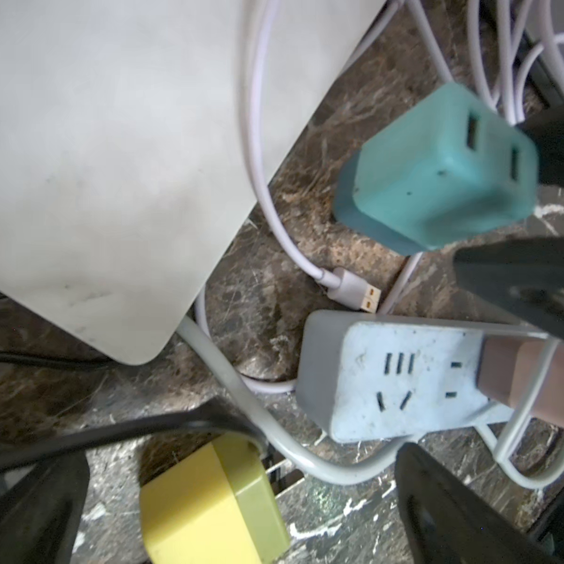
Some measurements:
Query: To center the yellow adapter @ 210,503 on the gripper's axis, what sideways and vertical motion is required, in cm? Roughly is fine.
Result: Move 1 cm left and 2 cm down.
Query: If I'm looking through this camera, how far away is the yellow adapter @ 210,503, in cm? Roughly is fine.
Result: The yellow adapter @ 210,503 sits about 11 cm away.
